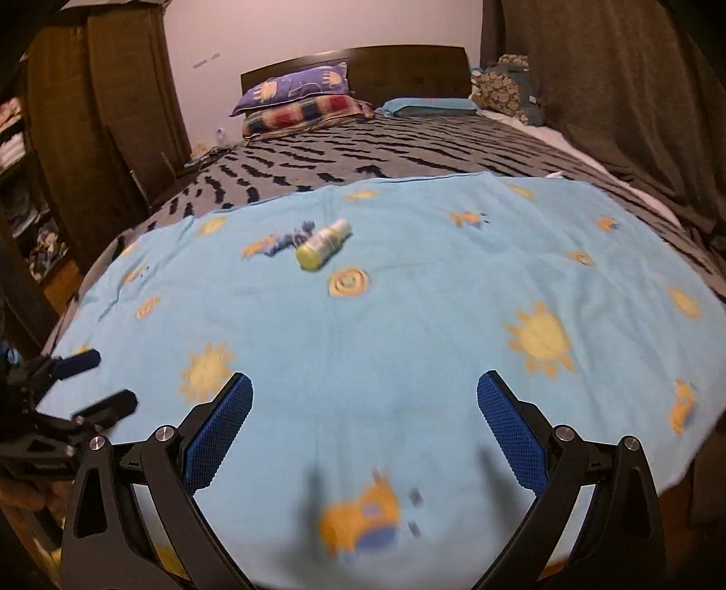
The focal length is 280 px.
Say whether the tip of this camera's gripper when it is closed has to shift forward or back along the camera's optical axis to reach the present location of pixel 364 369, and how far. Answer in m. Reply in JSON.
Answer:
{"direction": "forward", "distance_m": 0.073}

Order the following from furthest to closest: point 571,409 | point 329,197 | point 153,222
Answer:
point 153,222 > point 329,197 > point 571,409

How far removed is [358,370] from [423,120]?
136.5 centimetres

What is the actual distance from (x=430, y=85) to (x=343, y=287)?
1790 mm

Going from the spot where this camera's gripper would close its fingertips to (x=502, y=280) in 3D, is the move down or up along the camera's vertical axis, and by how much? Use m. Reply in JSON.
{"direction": "up", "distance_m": 0.054}

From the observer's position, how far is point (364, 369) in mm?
203

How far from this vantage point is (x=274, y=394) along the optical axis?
0.649 feet

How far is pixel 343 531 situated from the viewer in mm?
121

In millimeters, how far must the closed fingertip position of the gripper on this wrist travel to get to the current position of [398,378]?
69

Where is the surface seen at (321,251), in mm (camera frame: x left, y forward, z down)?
(47, 316, -55)

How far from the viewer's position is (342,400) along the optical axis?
18.5 centimetres

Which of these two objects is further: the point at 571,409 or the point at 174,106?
the point at 174,106

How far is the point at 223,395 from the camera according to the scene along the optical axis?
88 millimetres

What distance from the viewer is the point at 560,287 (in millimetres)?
219

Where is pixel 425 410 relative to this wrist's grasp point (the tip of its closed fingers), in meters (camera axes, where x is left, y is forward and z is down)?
(-0.040, 0.039, 0.036)

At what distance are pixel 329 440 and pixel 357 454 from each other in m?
0.022

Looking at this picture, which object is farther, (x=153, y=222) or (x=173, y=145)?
(x=173, y=145)

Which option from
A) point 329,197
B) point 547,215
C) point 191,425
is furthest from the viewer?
point 329,197

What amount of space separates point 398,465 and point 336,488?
0.040 meters

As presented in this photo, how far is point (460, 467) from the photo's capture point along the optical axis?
5.38 inches

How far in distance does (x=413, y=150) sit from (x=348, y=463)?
730 mm

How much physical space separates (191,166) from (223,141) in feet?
1.046

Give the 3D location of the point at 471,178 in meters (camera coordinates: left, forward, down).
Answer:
(-0.203, 0.456, -0.223)

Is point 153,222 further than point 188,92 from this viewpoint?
No

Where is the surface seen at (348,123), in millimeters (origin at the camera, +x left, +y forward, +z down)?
(67, 1215, -887)

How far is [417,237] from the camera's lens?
0.325 m

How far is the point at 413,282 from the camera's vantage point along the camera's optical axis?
0.267m
